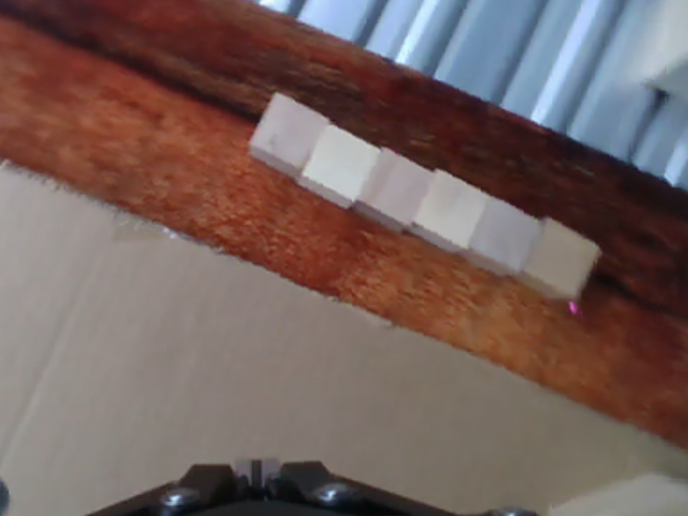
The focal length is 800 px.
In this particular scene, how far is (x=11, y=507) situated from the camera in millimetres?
376

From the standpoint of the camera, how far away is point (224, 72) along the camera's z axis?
40.6 cm

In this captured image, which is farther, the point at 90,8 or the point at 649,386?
the point at 649,386

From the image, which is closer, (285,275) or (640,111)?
(285,275)

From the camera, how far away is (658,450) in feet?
1.416

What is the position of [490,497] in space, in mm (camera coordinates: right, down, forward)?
(72, 119, 413)

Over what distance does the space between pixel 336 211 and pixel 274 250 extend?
0.124 ft

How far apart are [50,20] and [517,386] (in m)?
0.299

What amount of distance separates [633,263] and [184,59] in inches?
9.99

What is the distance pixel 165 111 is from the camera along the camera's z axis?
401mm

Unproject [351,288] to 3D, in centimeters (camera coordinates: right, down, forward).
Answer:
(0.4, 1.5, 41.2)

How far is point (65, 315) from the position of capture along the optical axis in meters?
0.383

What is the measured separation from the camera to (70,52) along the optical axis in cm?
39.5

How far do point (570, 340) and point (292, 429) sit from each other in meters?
0.151

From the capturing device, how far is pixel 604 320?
43.1 cm

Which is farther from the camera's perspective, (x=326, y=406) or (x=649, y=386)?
(x=649, y=386)

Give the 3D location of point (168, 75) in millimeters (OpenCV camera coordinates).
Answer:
(-89, -92, 402)

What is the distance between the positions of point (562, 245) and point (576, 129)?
0.228ft

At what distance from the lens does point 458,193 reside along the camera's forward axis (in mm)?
392

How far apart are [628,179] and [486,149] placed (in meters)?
0.076

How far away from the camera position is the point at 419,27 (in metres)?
0.424
